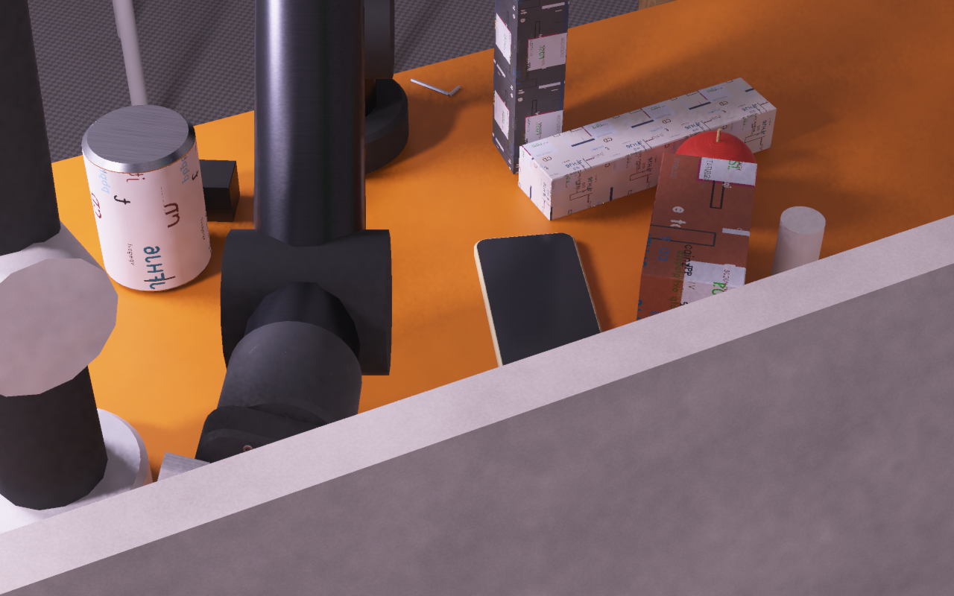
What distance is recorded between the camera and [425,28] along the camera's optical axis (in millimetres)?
3075

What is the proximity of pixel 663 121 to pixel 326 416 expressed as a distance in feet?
1.564

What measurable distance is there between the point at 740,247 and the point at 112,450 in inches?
16.07

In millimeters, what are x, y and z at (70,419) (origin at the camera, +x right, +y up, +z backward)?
(-222, -66, -871)

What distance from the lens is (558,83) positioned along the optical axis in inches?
45.56

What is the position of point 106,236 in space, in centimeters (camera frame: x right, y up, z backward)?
(-24.9, 4.1, -107.1)

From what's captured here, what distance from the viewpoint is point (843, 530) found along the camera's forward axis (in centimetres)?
58.8

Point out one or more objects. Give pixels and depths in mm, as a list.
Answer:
- box (696, 232): 1025 mm
- can (147, 197): 1038 mm

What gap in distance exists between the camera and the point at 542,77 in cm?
114.9

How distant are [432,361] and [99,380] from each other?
0.216m

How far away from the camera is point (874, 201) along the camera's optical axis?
1178 millimetres

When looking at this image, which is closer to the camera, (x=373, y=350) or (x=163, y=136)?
(x=373, y=350)

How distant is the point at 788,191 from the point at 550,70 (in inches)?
7.93

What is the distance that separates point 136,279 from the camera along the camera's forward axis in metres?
1.084

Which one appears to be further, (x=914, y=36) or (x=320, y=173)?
(x=914, y=36)

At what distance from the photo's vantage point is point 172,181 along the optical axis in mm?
1039

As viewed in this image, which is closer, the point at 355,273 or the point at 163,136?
the point at 355,273

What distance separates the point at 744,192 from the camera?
41.58 inches
